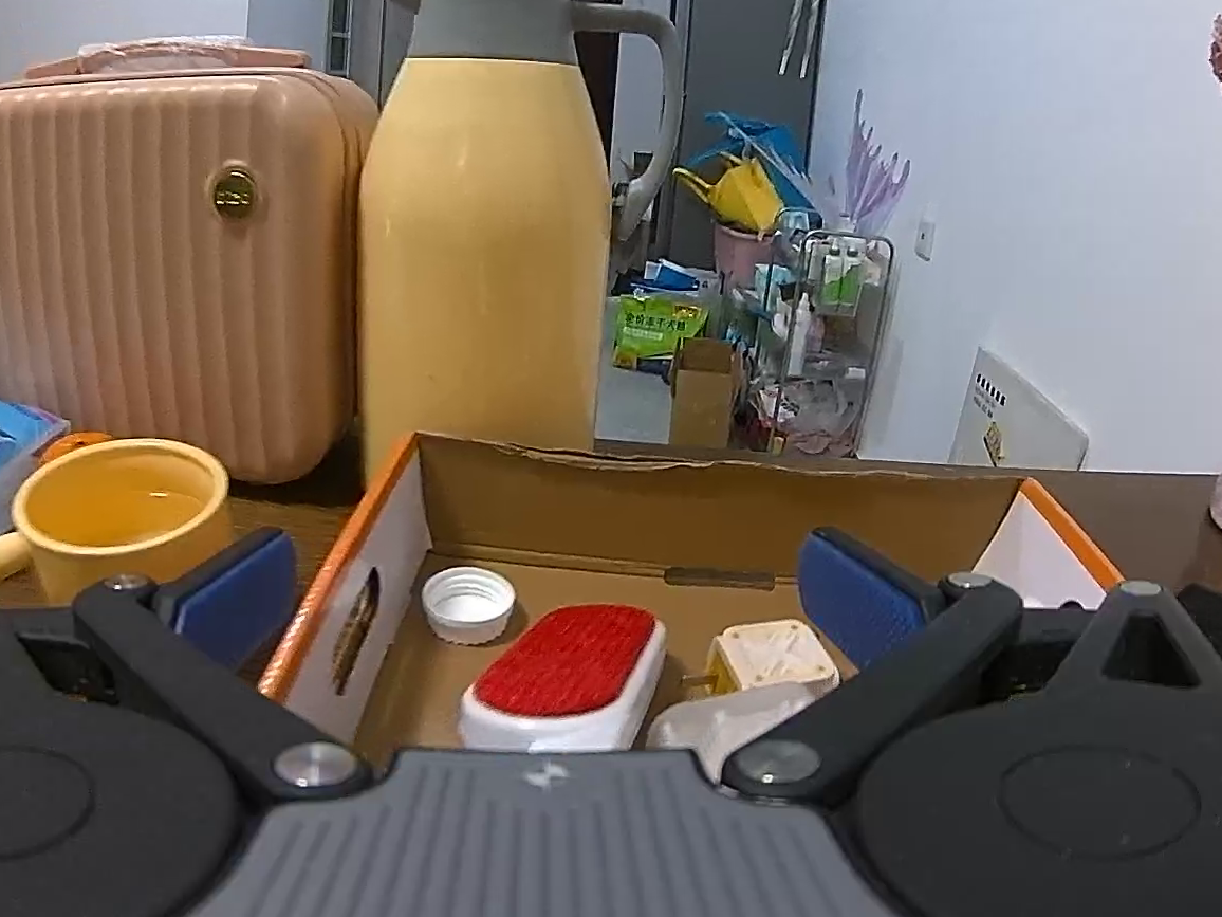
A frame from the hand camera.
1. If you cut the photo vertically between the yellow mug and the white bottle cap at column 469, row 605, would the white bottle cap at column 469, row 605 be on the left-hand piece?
no
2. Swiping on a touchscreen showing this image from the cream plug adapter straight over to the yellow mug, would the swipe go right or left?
left
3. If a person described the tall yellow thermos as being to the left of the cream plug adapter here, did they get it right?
yes
